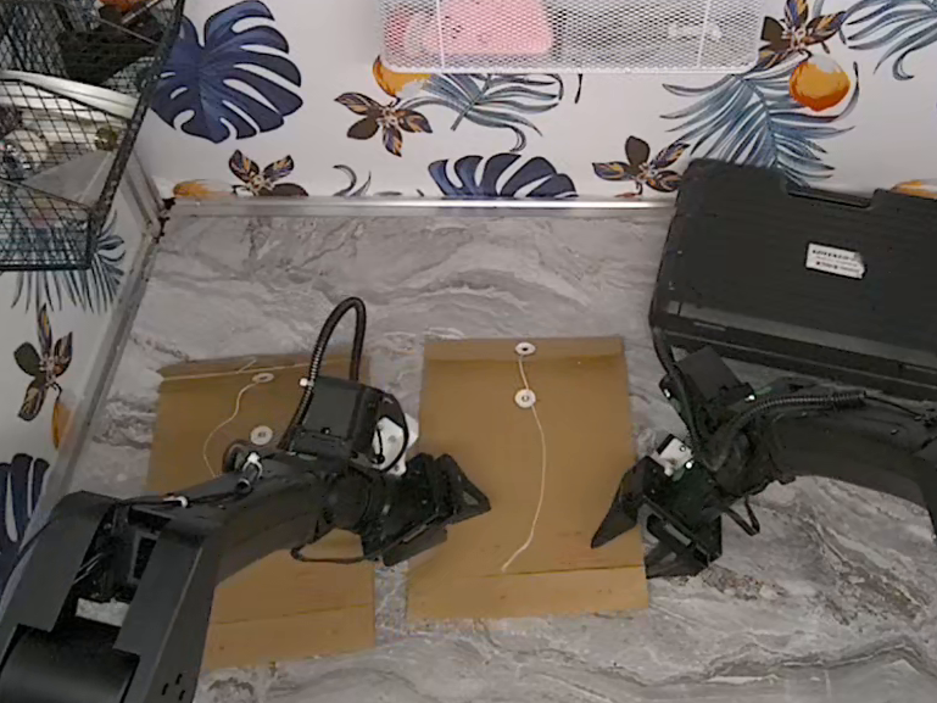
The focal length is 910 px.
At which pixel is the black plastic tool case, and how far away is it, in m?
(886, 283), 1.071 m
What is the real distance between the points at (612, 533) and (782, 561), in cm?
19.5
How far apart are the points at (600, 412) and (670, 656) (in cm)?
27.7
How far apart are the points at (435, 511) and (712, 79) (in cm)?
63.5
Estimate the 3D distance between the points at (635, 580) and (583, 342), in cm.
30.9
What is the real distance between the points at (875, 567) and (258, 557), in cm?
62.3
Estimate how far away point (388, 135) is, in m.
1.203
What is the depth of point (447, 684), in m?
0.854
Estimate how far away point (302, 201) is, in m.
1.295
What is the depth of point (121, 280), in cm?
121.5
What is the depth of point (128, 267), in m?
1.237
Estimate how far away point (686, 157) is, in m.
1.225
